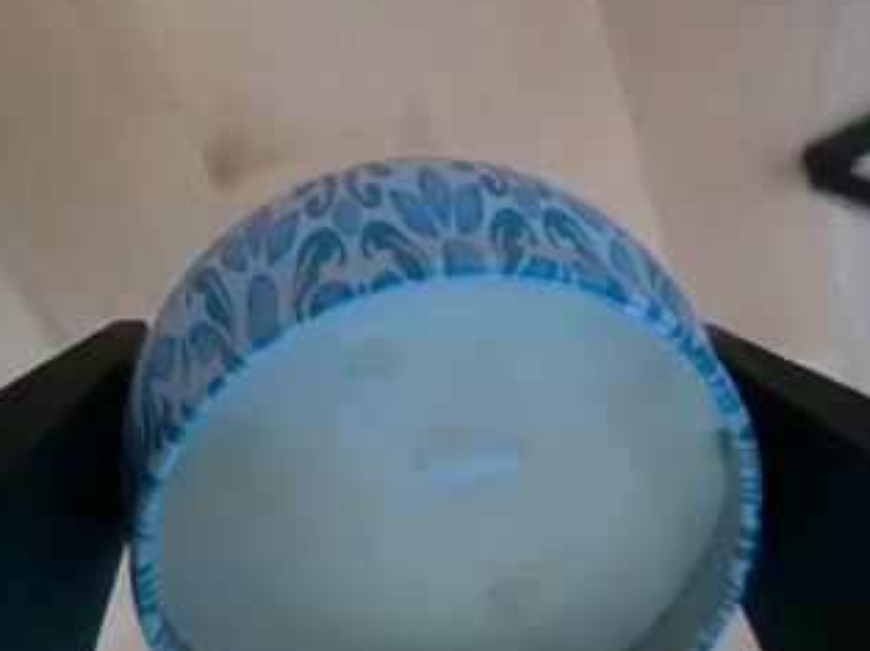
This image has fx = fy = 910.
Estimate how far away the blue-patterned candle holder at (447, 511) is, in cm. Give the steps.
True size ≈ 5.7 cm
Opposite edges: (125, 439), (752, 434)
Apparent size = √((752 − 125)² + (439 − 434)²) = 627 px
Depth = focal length × true size ÷ apparent size = 910 × 5.7 ÷ 627 = 8.3 cm
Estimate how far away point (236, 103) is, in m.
0.189
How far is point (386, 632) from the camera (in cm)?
9.5
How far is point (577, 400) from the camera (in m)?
0.084
